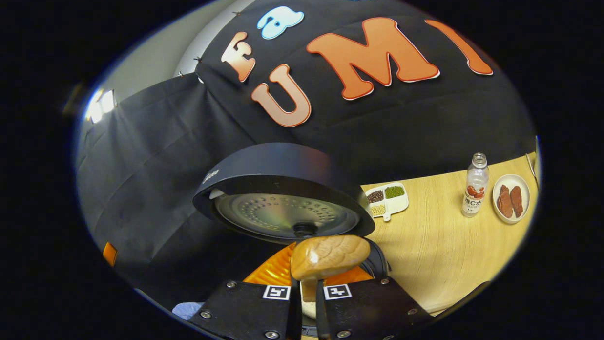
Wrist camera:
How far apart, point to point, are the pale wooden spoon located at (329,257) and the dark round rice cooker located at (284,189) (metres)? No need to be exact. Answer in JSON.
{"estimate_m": 0.05}
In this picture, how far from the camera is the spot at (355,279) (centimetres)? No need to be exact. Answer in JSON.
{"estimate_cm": 7}
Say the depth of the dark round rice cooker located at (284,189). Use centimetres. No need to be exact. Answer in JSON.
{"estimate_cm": 10}
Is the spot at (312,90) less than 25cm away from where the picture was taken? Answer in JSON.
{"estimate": false}
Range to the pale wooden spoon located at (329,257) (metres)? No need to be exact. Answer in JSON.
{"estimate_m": 0.07}
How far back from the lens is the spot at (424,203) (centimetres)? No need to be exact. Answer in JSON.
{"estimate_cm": 38}
